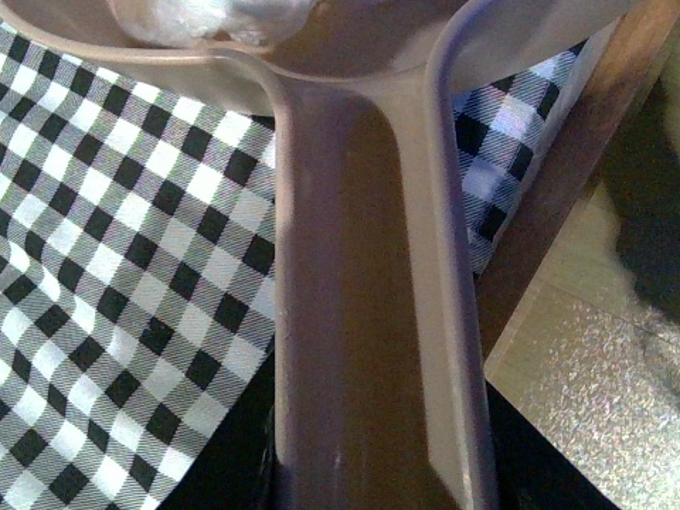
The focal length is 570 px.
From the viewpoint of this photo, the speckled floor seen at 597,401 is 65 cm away.
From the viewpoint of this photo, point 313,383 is 8 cm away.
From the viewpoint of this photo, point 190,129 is 20 cm away.
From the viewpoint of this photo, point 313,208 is 9 cm away.
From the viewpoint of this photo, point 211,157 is 19 cm away.
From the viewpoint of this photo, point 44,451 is 19 cm away.
